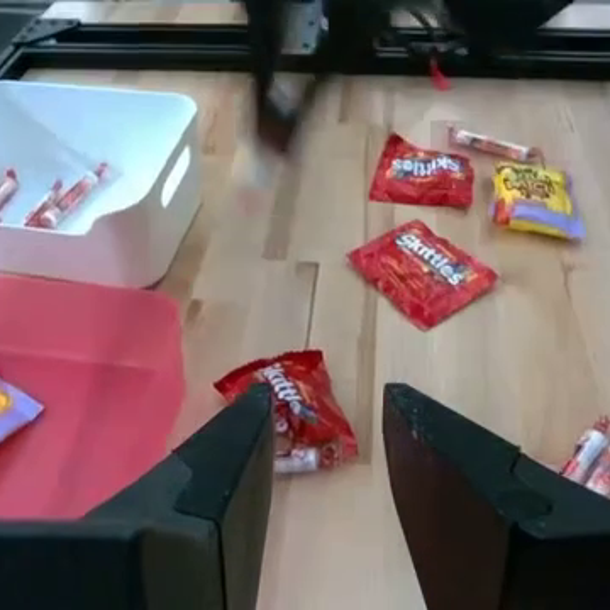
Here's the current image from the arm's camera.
To set a cup down as far from the red square packet @ [419, 270] as possible, which side of the image should it go on, right or left? left
Which direction, right or left, would the red square packet @ [419, 270] travel in this view if relocated to the gripper's other side? left
If air were blown at the white bin @ [49, 129] from the outside inward toward the photo's middle, which way would the white bin @ [49, 129] be pushed, right or left? right
